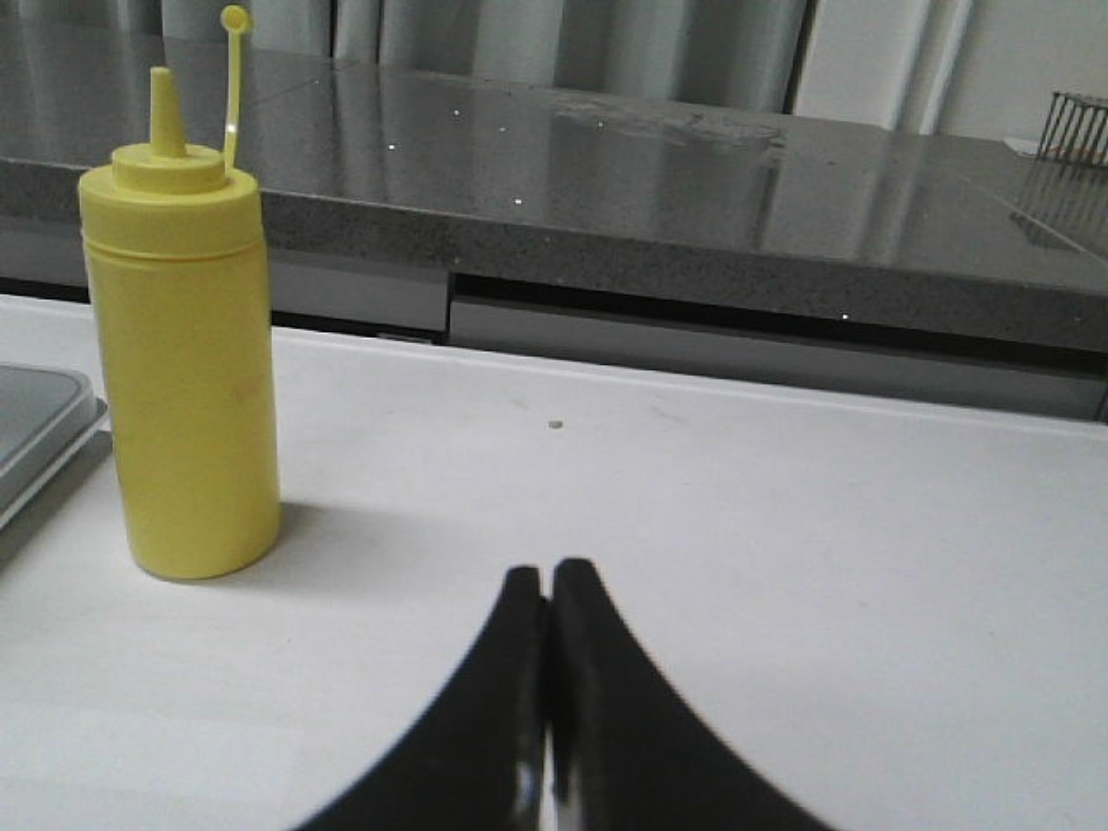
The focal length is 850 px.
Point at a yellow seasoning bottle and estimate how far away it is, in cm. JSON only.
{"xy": [170, 217], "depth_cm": 28.7}
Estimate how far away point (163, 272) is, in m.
0.294
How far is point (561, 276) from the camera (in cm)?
55.6
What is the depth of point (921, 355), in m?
0.588
